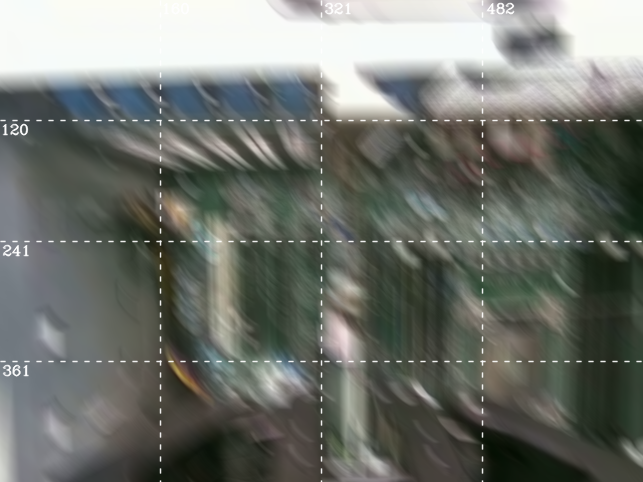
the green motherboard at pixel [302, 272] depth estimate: 0.274 m
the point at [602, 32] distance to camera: 0.120 m
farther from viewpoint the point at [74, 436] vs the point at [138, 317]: the point at [138, 317]
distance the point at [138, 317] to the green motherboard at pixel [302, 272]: 0.107 m
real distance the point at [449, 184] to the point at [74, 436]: 0.248 m
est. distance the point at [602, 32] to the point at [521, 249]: 0.176 m
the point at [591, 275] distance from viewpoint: 0.273 m
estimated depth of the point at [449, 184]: 0.264 m
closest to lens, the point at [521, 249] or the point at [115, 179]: the point at [115, 179]
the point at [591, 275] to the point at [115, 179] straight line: 0.310 m
